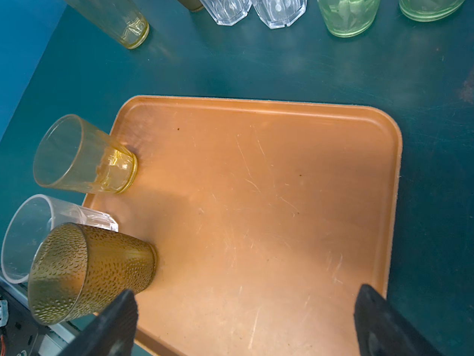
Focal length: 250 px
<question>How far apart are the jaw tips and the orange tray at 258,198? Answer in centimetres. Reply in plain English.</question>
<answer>The straight-line distance between the gripper tips and the orange tray at 258,198 is 17.9 centimetres.</answer>
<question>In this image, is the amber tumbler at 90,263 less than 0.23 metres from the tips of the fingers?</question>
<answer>Yes</answer>
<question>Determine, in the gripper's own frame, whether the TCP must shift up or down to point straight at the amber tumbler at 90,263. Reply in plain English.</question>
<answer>For pointing at the amber tumbler at 90,263, the required vertical shift in the gripper frame is down.</answer>
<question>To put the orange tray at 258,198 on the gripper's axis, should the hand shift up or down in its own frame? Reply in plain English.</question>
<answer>In the end effector's frame, pointing straight at the orange tray at 258,198 requires the gripper to move down.</answer>
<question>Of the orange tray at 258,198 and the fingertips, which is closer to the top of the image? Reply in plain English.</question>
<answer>The orange tray at 258,198 is closer to the top edge than the fingertips.</answer>
